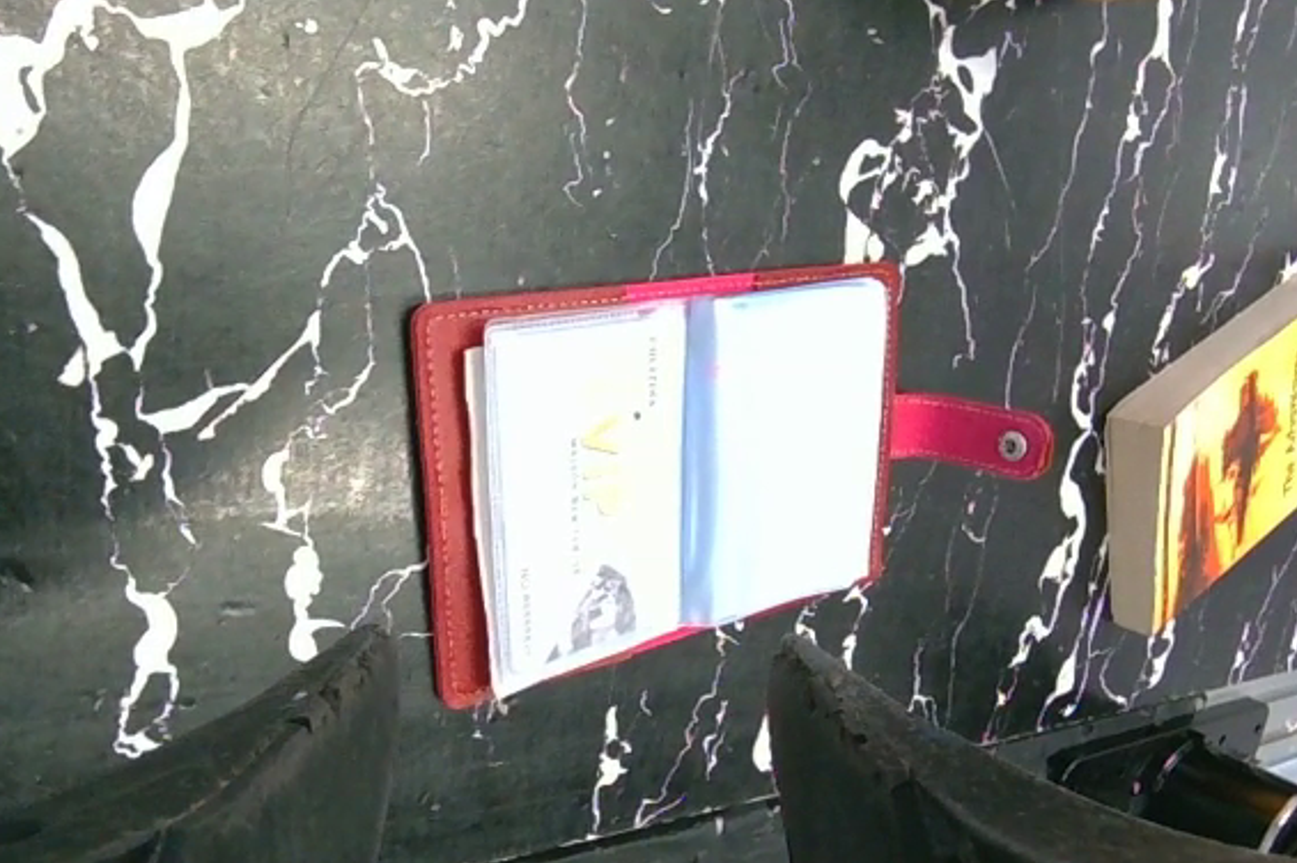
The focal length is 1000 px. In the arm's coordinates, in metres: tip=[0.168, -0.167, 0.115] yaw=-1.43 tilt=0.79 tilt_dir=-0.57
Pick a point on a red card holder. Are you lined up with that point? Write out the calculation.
Red card holder: at (953, 430)
Spot straight below the gripper: (342, 494)
Offset right in the picture ≈ 0.196 m
Offset up in the picture ≈ -0.005 m (as if seen from straight overhead; perspective puts the point's pixel above the landing spot)
Picture right, in the arm's axes = (cos(yaw), sin(yaw)) = (cos(-1.43), sin(-1.43)) = (0.140, -0.990)
Picture up, in the arm's axes = (-sin(yaw), cos(yaw)) = (0.990, 0.140)
Move = offset right × picture right + offset up × picture up = 0.196 × (0.140, -0.990) + (-0.005) × (0.990, 0.140) = (0.022, -0.195) m
New position = tip + move = (0.168, -0.167) + (0.022, -0.195) = (0.190, -0.362) m
Length of the move = √(0.022² + (-0.195)²) = 0.196 m
Lined up (within 0.02 m)? 0.196 ≥ 0.02, so no
